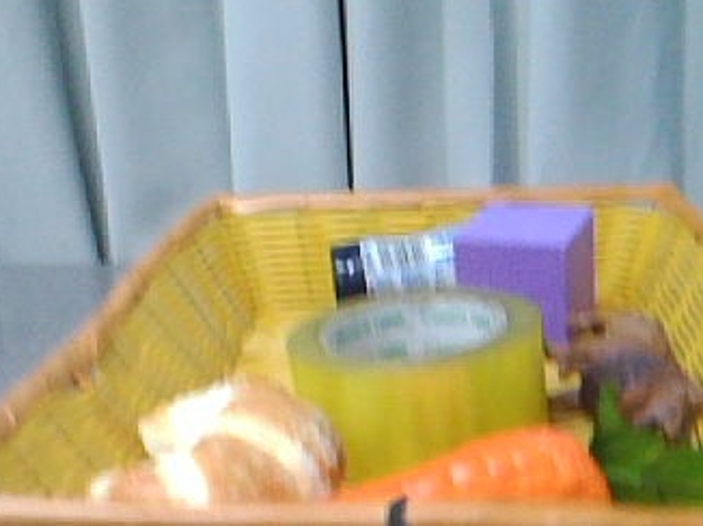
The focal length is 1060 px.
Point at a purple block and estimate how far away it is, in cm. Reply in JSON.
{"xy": [527, 248], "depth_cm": 53.7}
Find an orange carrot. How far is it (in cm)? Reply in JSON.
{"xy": [542, 462], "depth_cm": 35.8}
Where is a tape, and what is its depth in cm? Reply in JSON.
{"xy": [412, 376], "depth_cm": 40.6}
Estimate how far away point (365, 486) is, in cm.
35.8
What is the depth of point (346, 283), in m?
0.59
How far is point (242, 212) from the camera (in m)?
0.63
